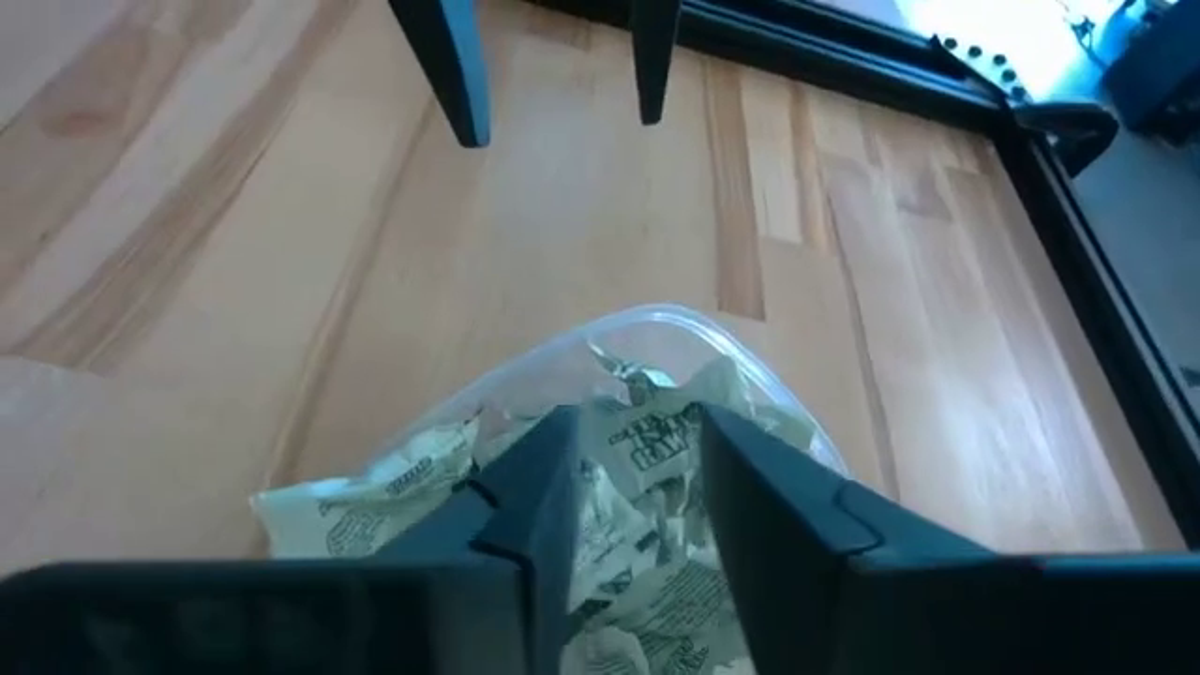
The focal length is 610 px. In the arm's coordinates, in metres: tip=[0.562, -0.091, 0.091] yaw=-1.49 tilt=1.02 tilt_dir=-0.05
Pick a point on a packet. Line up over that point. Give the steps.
Packet: pixel (647, 441)
Going straight down, the gripper lands at: (598, 530)
Offset right in the image: about 0.012 m
Offset up in the image: about 0.023 m
Image right, in the arm's axes = (cos(yaw), sin(yaw)) = (cos(-1.49), sin(-1.49)) = (0.081, -0.997)
Image up, in the arm's axes = (-sin(yaw), cos(yaw)) = (0.997, 0.081)
Move = offset right * image right + offset up * image up = 0.012 * (0.081, -0.997) + 0.023 * (0.997, 0.081) = (0.024, -0.010) m
Goal = tip + move = (0.562, -0.091) + (0.024, -0.010) = (0.586, -0.101) m
Distance to move = sqrt(0.024^2 + (-0.010)^2) = 0.026 m
Lined up already (within 0.02 m)? 0.026 >= 0.02, so no
